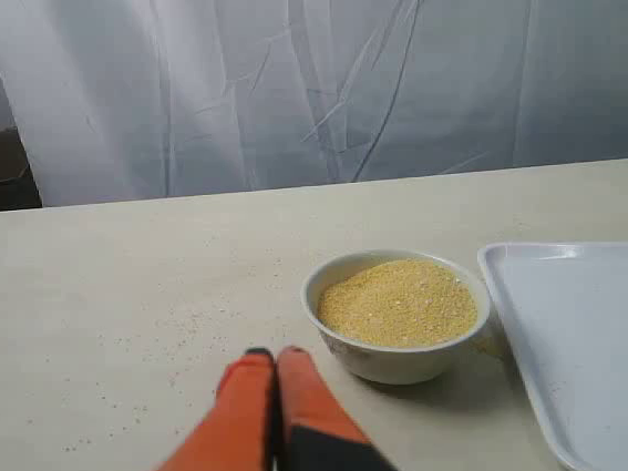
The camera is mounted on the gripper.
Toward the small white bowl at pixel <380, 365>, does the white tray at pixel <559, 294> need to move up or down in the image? down
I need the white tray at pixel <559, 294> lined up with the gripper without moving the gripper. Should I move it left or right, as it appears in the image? left
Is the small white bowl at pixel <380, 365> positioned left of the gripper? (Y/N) N
